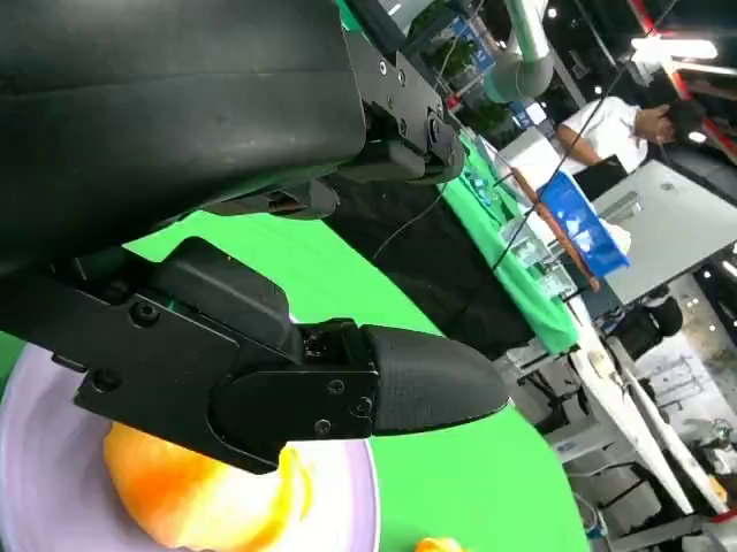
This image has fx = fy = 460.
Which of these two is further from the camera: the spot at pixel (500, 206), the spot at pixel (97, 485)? The spot at pixel (500, 206).
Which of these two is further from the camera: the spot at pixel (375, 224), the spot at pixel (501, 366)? The spot at pixel (501, 366).
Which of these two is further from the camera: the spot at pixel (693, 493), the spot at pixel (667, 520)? The spot at pixel (667, 520).
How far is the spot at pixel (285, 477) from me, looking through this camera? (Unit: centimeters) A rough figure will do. 19 cm.
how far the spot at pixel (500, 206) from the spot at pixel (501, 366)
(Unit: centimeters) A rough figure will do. 39 cm.
